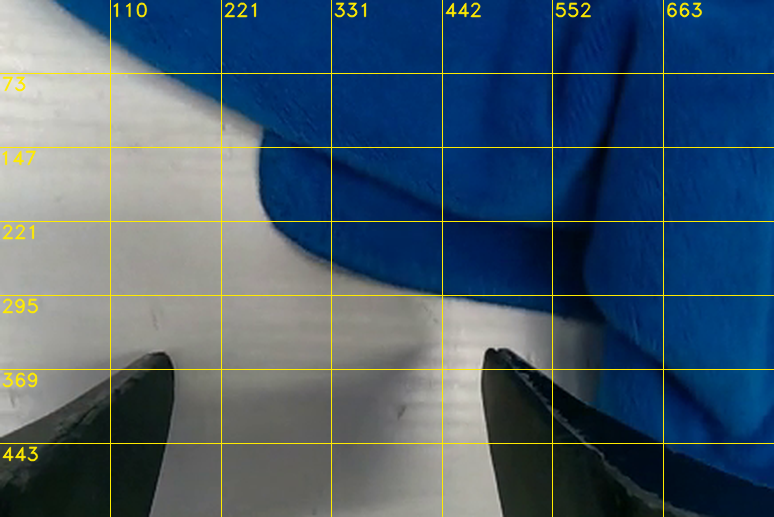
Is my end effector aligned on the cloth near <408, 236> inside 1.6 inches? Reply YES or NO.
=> YES.
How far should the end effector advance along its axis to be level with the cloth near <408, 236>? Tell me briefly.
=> 1 inch or so.
